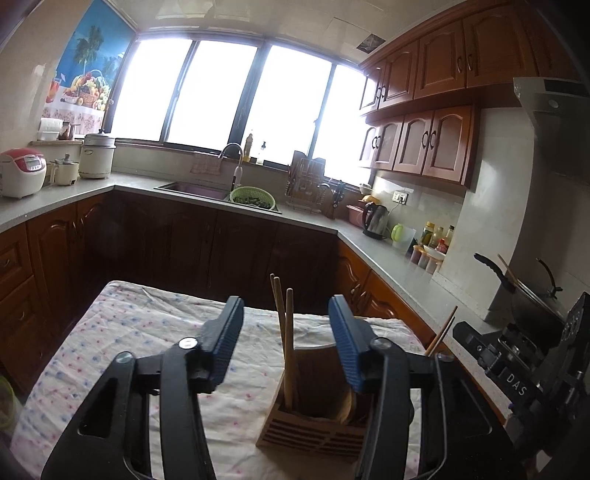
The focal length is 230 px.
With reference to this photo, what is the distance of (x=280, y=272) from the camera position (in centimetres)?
141.5

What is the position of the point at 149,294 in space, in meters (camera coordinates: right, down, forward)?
(-0.294, 0.114, 0.429)

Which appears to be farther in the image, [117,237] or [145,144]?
[145,144]

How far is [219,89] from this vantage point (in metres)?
1.650

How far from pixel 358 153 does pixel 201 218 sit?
1.425 m

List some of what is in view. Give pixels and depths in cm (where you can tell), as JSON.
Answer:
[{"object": "wooden utensil holder", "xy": [313, 424], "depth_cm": 16.8}, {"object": "rice cooker", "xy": [22, 172]}]

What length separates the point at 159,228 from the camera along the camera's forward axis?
48.23 inches

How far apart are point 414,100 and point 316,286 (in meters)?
1.326

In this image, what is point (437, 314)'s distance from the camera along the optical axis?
578mm

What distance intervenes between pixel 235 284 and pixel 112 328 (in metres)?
1.121

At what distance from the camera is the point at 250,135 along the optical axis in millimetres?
1652

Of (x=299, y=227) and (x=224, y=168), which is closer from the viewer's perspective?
(x=299, y=227)

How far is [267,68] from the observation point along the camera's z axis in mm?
1635

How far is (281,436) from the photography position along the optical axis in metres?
0.187

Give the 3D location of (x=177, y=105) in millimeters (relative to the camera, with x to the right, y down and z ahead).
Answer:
(-964, -1245, 1639)

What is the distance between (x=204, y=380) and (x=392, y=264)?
1052mm

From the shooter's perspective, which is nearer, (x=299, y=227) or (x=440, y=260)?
(x=440, y=260)

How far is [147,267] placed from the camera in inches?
51.05
